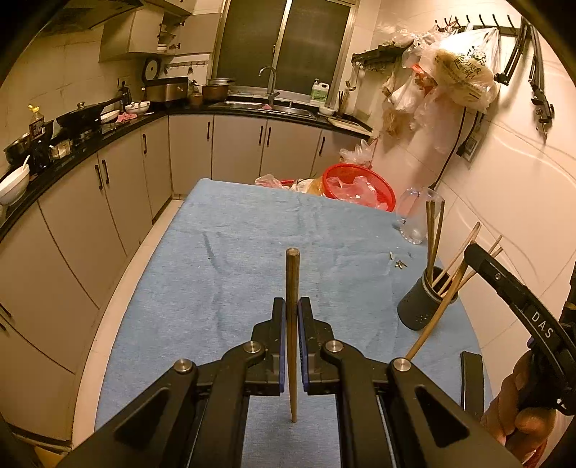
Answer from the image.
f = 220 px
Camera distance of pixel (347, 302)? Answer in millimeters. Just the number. 365
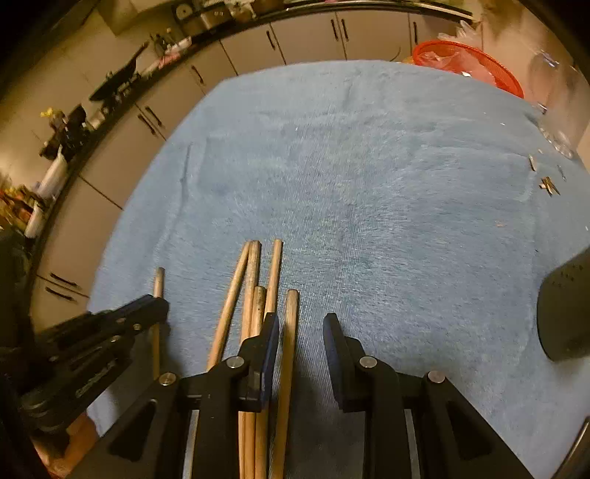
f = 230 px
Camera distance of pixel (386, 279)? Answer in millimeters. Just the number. 126
